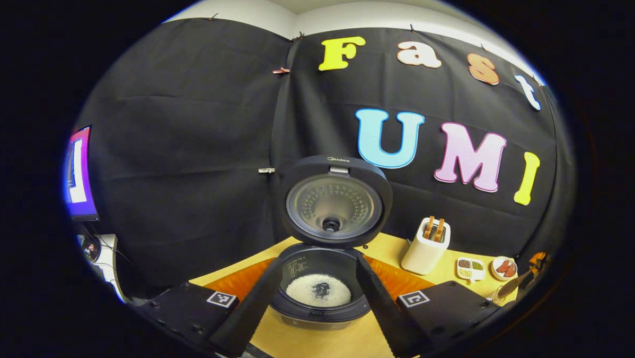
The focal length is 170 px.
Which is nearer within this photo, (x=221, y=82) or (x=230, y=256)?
(x=221, y=82)

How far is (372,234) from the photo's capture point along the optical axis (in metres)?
0.345

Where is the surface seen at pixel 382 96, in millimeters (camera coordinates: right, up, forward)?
(306, 444, 670)

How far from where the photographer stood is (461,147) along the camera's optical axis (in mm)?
511

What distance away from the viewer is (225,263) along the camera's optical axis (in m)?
0.786

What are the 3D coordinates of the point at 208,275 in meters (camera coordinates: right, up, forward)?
(-0.340, -0.335, 0.359)

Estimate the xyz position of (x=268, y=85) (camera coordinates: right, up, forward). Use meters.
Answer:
(-0.291, 0.625, 0.832)

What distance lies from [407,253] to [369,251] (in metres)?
0.163

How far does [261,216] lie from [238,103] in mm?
747

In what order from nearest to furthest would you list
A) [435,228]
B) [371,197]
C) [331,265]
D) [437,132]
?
[371,197]
[331,265]
[435,228]
[437,132]

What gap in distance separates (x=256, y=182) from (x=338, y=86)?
756mm

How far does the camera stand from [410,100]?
60.2 cm

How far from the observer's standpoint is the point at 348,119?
2.563ft

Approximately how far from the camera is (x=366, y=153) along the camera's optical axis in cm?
75.7

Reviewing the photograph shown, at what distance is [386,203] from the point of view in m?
0.291

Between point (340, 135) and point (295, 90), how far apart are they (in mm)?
442

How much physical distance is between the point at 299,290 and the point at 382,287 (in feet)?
1.191

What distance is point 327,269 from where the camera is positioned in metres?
0.388

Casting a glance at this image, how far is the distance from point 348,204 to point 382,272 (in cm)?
23.3

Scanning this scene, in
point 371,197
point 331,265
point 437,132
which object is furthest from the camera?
point 437,132

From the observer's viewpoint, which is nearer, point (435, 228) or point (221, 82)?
point (435, 228)

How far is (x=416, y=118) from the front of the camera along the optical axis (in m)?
0.609

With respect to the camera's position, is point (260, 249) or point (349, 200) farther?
point (260, 249)
